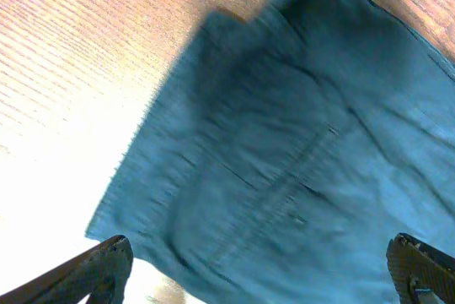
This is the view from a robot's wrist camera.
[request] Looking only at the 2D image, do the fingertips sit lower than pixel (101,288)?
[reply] No.
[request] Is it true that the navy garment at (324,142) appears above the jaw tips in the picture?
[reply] Yes.
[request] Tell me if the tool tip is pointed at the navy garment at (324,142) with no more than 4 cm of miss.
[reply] No.
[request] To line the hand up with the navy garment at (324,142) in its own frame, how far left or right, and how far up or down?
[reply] Right 5.5 cm; down 2.3 cm.
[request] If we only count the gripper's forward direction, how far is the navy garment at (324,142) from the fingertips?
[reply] Approx. 14.3 cm.
